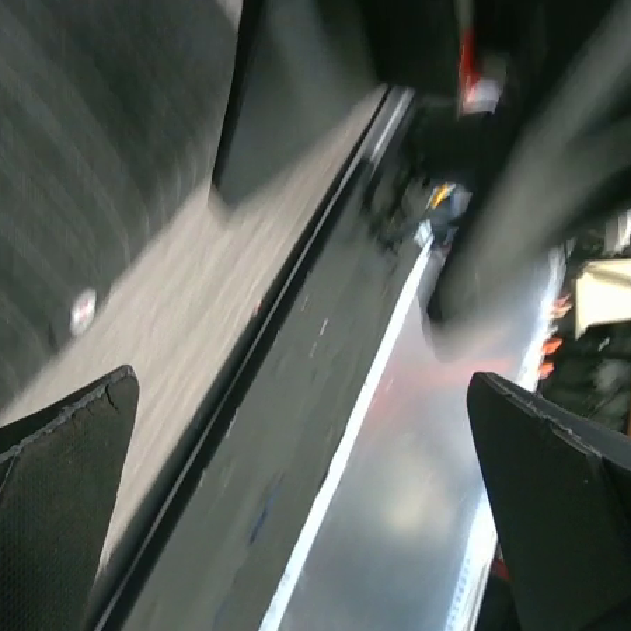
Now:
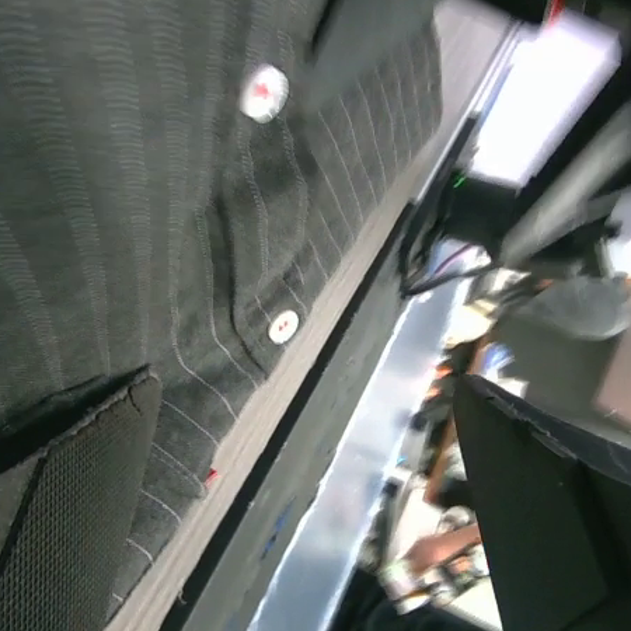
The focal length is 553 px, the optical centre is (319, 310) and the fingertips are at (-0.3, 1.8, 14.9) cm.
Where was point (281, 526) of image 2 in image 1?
[270, 504]
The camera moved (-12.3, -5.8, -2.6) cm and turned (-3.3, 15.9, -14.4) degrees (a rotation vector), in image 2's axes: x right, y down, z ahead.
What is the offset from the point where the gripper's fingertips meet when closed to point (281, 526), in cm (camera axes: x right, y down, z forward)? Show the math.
Match in image 1: (270, 504)
Lens distortion: small
With the camera's turn undone = (270, 504) rotated by (3.3, -15.9, 14.4) degrees = (64, 443)
Parallax in x = 64 - 281 = -217 px
Pixels from centre = 64 - 319 = -255 px
Depth = (focal length * move right - pixels from centre * move ahead) / parallax = (553 * (-12.3) - (-255) * (-2.6)) / (-217) = (-6801.9 - 663) / (-217) = -7464.9 / (-217) = 34.4 cm
Right of the camera: about -2.4 cm
Down from the camera: about 13.6 cm
Offset = (right, down, depth) - fingertips = (-2.4, 13.6, 34.4) - (-0.3, 1.8, 14.9) = (-2.1, 11.8, 19.5) cm
Between the fingers? no
